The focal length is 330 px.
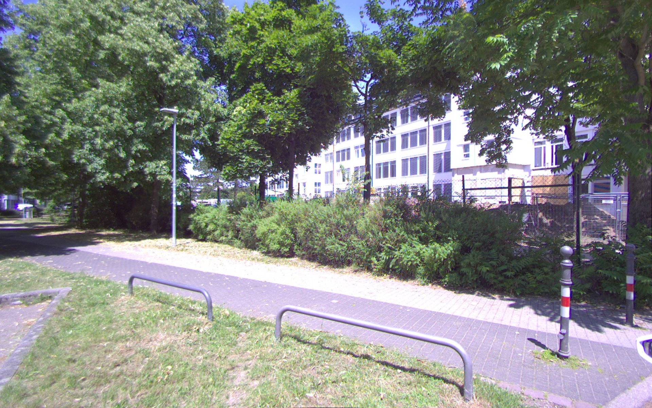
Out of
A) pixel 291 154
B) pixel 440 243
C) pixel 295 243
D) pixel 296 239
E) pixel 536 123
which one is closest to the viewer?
pixel 440 243

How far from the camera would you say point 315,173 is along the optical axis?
7492cm

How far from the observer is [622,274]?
14.6 feet

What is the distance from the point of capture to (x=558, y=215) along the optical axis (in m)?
18.0

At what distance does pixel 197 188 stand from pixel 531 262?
71282 mm

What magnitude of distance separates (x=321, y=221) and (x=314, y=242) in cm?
69

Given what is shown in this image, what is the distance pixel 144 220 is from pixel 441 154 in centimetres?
3943

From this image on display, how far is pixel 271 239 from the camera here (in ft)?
30.8

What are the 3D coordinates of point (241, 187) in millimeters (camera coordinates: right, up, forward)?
(-17334, 3693, 66502)

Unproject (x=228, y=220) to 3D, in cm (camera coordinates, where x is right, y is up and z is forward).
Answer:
(-356, -48, 1190)

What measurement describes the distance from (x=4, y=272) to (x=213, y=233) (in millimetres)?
6094

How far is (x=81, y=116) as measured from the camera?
11.8 m

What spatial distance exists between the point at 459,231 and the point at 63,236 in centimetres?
1615

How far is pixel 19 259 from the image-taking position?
27.9 ft

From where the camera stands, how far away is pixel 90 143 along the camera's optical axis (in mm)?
12223

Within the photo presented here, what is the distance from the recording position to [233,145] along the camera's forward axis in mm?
10931

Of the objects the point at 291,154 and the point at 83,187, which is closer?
the point at 291,154

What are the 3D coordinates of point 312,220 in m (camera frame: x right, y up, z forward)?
(-0.43, -0.38, 9.09)

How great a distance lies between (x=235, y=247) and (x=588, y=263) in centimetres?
906

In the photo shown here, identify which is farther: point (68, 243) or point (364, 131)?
point (68, 243)

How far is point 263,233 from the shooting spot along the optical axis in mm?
9787

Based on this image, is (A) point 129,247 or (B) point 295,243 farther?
(A) point 129,247

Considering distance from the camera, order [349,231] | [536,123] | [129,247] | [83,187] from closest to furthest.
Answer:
[536,123] < [349,231] < [129,247] < [83,187]
